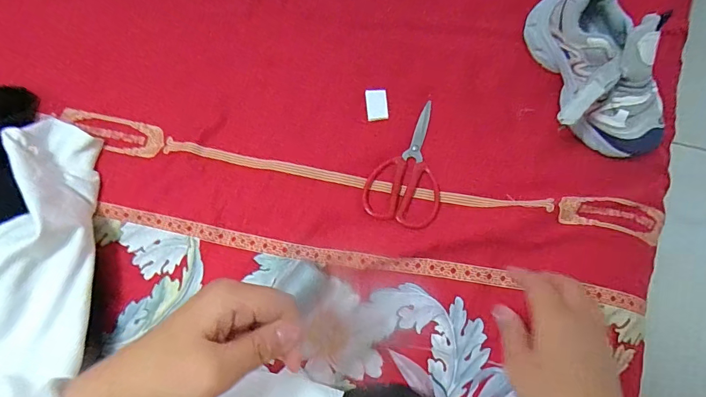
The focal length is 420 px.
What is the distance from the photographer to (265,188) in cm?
47.0

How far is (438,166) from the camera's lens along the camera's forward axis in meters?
0.47

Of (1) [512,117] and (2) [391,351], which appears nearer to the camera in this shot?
(2) [391,351]

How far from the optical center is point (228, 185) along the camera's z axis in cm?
47.2

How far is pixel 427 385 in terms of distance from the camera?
416 millimetres

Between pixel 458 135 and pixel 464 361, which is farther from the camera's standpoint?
pixel 458 135

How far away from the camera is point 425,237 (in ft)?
1.46

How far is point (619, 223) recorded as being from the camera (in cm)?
43.5

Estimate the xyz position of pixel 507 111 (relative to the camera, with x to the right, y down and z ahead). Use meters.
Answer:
(0.172, -0.097, 0.472)

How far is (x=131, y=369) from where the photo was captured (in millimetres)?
245

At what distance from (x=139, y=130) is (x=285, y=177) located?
0.19 m

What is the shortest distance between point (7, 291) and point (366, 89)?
40.4 cm

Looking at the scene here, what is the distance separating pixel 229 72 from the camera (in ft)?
1.72

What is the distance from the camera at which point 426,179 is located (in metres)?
0.46

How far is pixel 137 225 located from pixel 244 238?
0.399ft

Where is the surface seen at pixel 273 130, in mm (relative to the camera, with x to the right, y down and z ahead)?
(-91, -79, 491)

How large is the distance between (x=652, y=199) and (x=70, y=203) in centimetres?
60.6

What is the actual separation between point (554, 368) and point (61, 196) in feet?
1.54

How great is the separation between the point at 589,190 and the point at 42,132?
0.60 meters

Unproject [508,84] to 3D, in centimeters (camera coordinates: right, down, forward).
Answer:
(17.4, -12.7, 47.5)

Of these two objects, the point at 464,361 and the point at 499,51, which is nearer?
the point at 464,361
